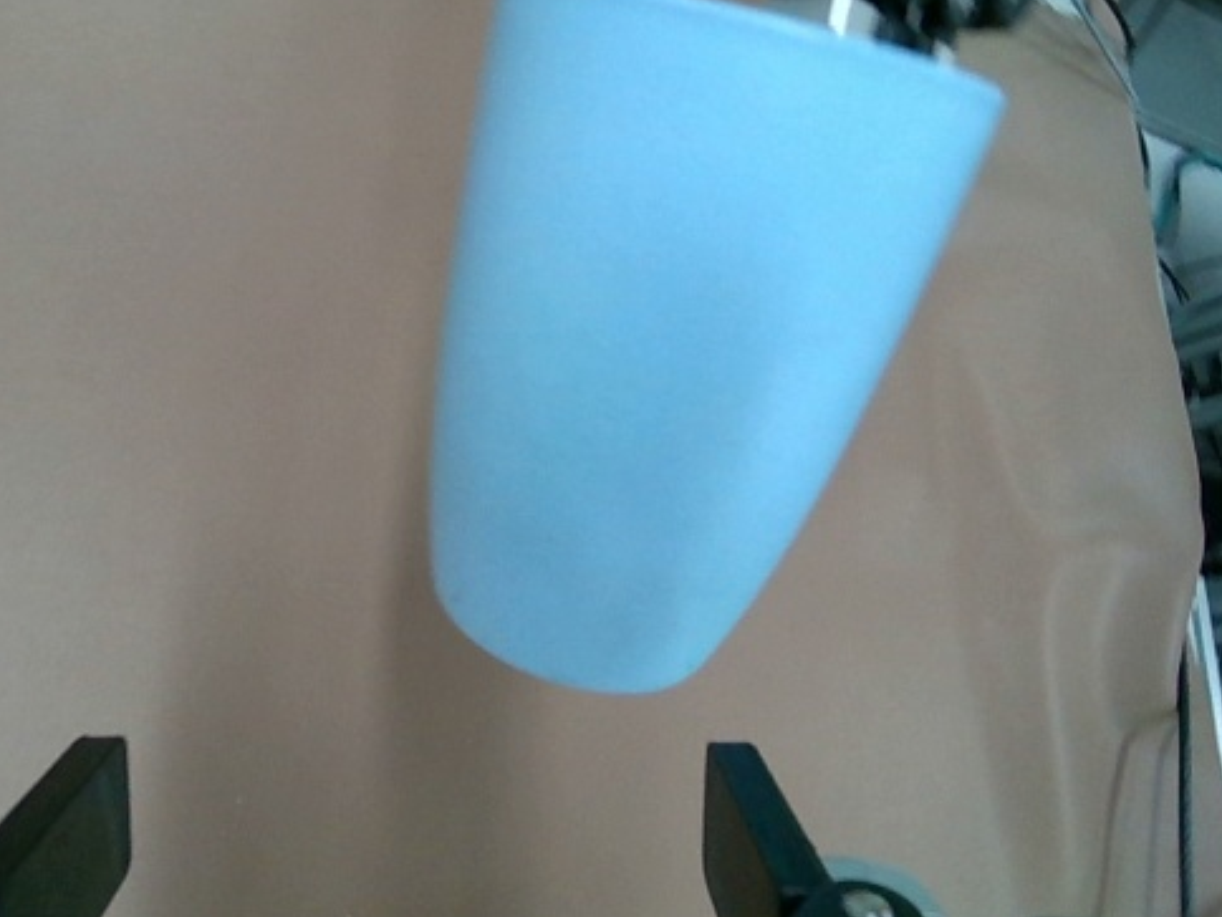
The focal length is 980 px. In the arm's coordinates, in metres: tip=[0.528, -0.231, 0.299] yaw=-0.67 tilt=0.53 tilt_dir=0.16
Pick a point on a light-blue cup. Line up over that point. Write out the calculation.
Light-blue cup: at (718, 188)
Spot straight below the gripper: (210, 719)
Offset right in the picture ≈ 0.042 m
Offset up in the picture ≈ 0.096 m
Picture right, in the arm's axes = (cos(yaw), sin(yaw)) = (cos(-0.67), sin(-0.67)) = (0.784, -0.621)
Picture up, in the arm's axes = (-sin(yaw), cos(yaw)) = (0.621, 0.784)
Move = offset right × picture right + offset up × picture up = 0.042 × (0.784, -0.621) + 0.096 × (0.621, 0.784) = (0.093, 0.049) m
Target = tip + move = (0.528, -0.231) + (0.093, 0.049) = (0.621, -0.182) m
Length of the move = √(0.093² + 0.049²) = 0.105 m
Lined up before the move (within 0.02 m)? 0.105 ≥ 0.02, so no
